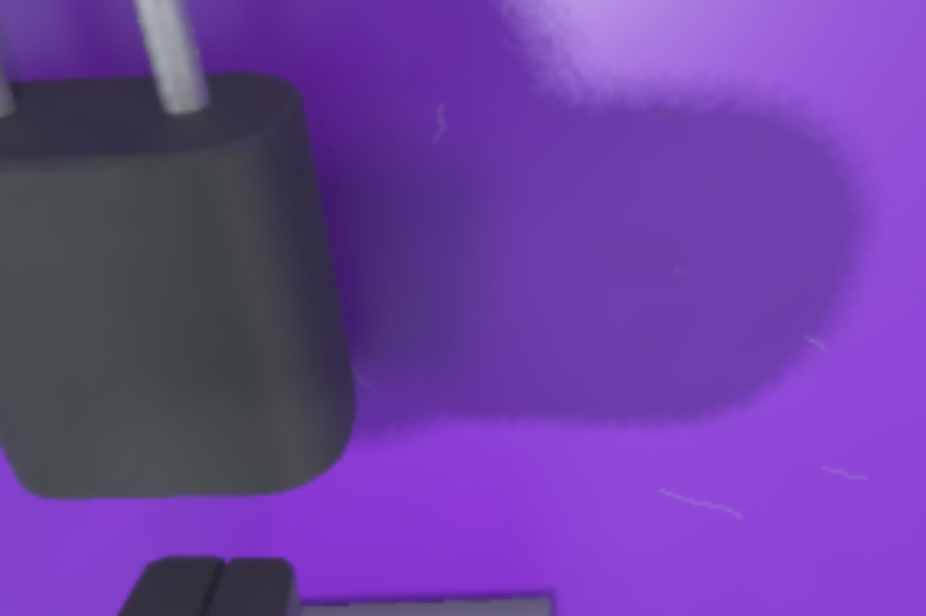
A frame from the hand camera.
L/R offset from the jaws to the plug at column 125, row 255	Left by 0.7 centimetres.
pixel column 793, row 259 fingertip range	7.2 centimetres.
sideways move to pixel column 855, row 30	Right by 6.3 centimetres.
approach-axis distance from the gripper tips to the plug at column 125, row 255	1.0 centimetres.
